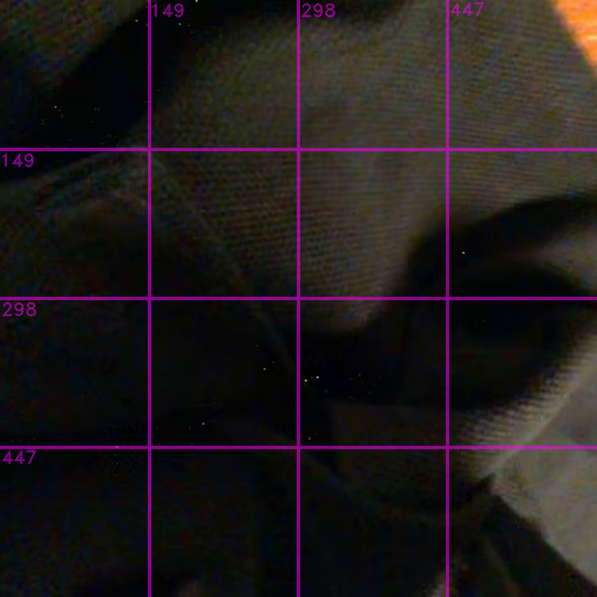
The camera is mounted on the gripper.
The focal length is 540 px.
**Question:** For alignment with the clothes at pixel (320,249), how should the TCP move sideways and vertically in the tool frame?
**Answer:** Adjust 0.6 cm to the left and 3.7 cm up.

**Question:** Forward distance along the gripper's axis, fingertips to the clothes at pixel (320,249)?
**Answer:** 2.5 cm in the pointing direction.

